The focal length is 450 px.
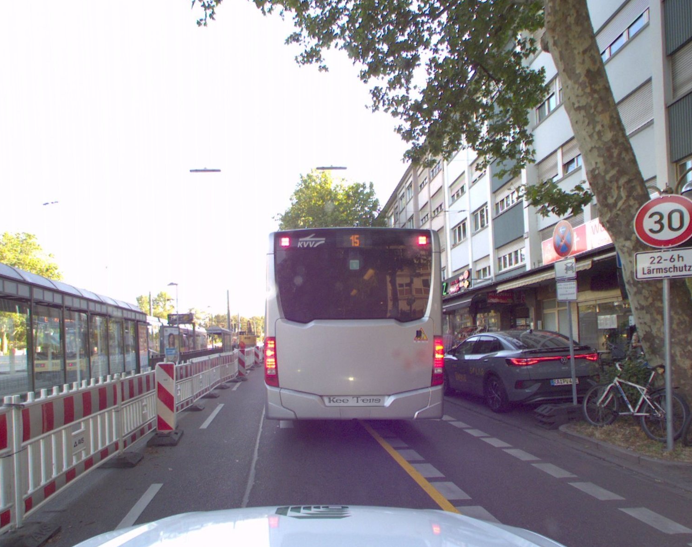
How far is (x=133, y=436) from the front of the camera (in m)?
5.62

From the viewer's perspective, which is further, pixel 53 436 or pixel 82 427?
pixel 82 427

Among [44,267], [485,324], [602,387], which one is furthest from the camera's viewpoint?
[44,267]

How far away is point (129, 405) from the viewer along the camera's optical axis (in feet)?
19.6

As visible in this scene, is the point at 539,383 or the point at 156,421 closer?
the point at 156,421

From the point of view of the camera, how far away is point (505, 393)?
852 cm

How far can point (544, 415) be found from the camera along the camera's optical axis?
293 inches

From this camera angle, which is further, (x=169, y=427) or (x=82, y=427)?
(x=169, y=427)

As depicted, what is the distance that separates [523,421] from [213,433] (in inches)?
210

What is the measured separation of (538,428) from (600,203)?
3.48m

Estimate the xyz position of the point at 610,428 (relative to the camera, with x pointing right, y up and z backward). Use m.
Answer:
(3.71, -2.19, -6.47)

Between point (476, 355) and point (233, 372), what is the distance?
9316mm

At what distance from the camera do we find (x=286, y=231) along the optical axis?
6.38 metres

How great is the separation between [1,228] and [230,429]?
5259 millimetres

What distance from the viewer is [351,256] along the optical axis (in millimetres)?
6281

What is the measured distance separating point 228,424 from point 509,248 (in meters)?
18.2

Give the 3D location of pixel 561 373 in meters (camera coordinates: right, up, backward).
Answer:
(3.82, -1.80, -8.24)

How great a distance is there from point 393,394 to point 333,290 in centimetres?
164

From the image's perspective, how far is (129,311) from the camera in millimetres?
14153

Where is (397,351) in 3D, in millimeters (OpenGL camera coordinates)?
(699, -1081, -6221)

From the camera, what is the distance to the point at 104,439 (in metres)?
4.71

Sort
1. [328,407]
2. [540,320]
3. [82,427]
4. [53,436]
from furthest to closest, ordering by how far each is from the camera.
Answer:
[540,320] → [328,407] → [82,427] → [53,436]

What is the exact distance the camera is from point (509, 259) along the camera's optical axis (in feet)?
73.9
